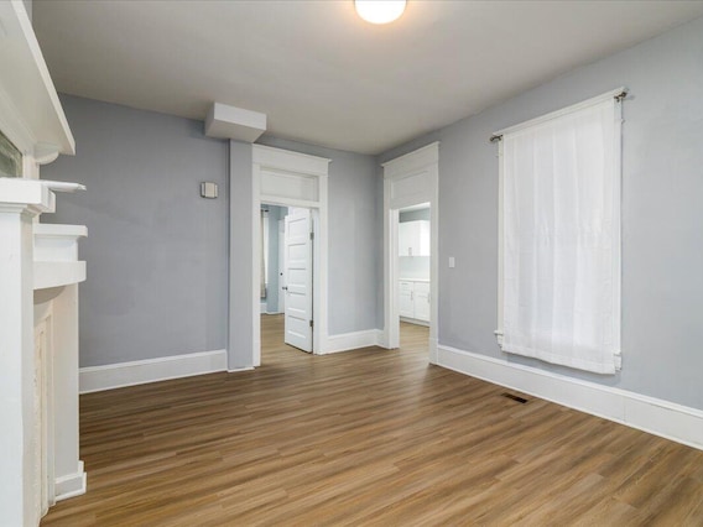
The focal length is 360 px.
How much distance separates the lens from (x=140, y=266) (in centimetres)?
368

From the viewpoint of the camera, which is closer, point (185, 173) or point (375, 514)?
point (375, 514)

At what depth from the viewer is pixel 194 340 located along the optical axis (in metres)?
3.95

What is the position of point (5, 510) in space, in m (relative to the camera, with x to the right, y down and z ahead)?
(-0.75, 0.53, 0.77)

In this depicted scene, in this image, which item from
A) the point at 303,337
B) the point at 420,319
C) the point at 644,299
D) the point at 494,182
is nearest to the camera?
the point at 644,299

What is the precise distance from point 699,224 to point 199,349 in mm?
4491

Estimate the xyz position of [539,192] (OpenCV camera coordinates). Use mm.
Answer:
(1700, -644, 3211)

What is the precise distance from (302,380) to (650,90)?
12.6 ft

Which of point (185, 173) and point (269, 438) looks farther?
point (185, 173)

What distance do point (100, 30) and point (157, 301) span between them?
2.40 meters

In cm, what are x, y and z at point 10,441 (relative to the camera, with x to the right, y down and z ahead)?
(-75, 39, 79)

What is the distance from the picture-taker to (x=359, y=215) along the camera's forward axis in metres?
5.23

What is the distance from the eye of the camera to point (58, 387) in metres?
1.78

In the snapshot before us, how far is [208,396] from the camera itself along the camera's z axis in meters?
3.28

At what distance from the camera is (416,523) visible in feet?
5.39

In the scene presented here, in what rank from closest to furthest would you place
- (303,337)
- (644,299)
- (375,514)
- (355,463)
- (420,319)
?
(375,514)
(355,463)
(644,299)
(303,337)
(420,319)

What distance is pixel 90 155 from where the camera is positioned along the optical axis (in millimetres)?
3456

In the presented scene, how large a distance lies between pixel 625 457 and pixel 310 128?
13.5 feet

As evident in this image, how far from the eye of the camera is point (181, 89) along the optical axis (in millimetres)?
3313

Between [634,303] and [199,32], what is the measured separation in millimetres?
3729

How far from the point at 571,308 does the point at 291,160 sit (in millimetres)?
3517

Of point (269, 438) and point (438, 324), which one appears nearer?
point (269, 438)

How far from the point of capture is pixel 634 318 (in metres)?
2.64
